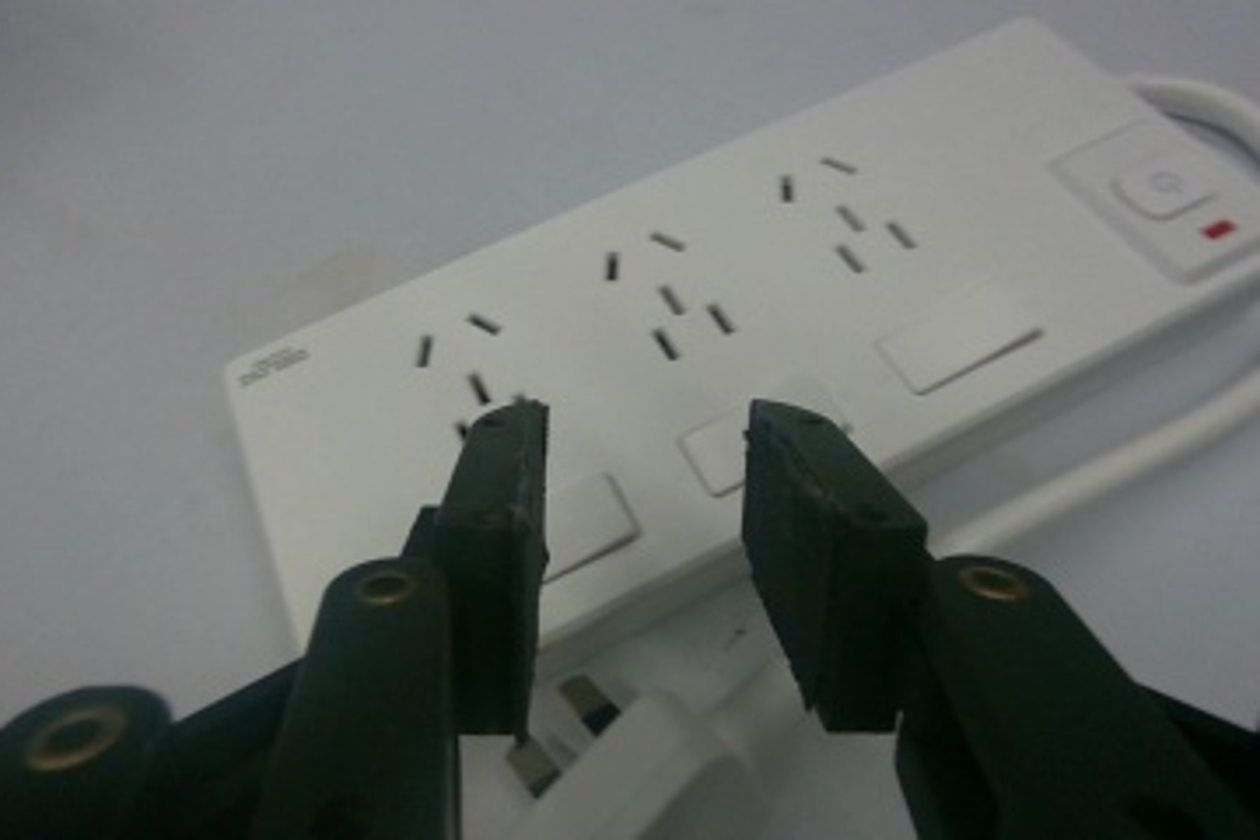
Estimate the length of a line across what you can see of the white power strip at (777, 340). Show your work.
Physical span ~ 20.9 cm
Edge pixels: (276, 560), (1209, 152)
Span in the image = sqrt((1209 - 276)**2 + (560 - 152)**2) = 1018 px
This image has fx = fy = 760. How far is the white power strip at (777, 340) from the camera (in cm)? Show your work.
Depth = focal length * physical span / span in the image = 760 * 20.9 / 1018 = 15.6 cm
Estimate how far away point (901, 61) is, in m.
0.221
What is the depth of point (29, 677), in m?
0.164
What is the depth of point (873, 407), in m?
0.144
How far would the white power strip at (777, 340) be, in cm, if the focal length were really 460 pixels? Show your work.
Depth = focal length * physical span / span in the image = 460 * 20.9 / 1018 = 9.4 cm
